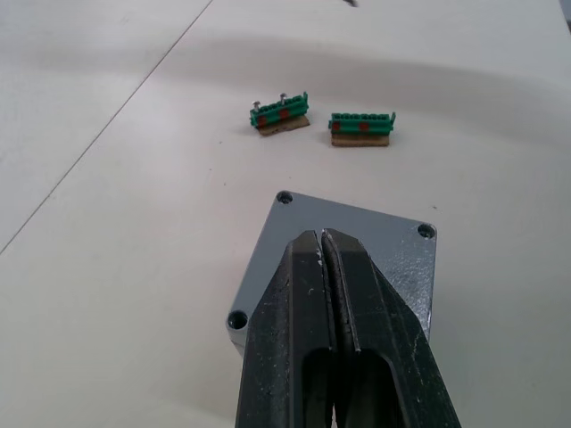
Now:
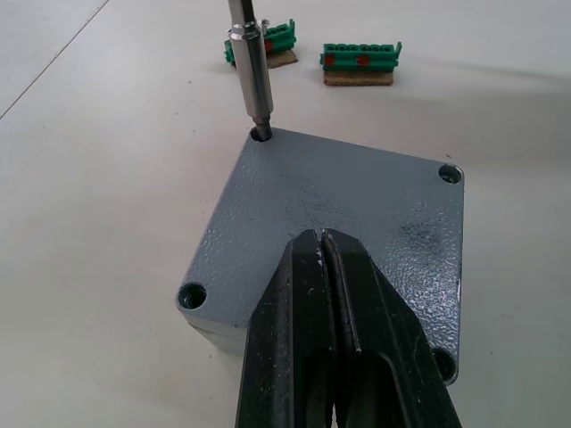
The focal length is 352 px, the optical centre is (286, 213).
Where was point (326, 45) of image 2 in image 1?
[333, 114]
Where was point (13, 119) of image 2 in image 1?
[79, 172]
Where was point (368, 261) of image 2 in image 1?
on the gripper
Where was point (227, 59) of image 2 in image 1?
[252, 123]
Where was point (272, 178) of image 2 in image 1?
[291, 233]
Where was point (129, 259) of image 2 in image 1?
[175, 289]
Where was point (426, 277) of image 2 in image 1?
hidden
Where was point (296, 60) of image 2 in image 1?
[308, 123]
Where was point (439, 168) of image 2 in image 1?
[418, 226]
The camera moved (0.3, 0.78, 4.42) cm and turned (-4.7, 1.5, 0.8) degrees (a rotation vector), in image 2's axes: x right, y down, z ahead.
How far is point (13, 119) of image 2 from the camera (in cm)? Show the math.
Same point in image 1: (79, 172)
Lens distortion: small
With the camera's turn undone = (79, 172) rotated by (4.7, -1.5, -0.8) degrees = (63, 145)
Parallax in x = 63 - 13 = 50 px
Pixels from centre = 63 - 286 = -223 px
Depth = (focal length * move right - pixels from centre * move ahead) / parallax = (352 * 0.3 - (-223) * 4.42) / 50 = (105.6 - (-985.66)) / 50 = 1091.26 / 50 = 21.8 cm
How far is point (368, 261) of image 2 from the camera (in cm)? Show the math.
Same point in image 1: it moves with the camera, so can't triangulate
Depth: about 7.9 cm
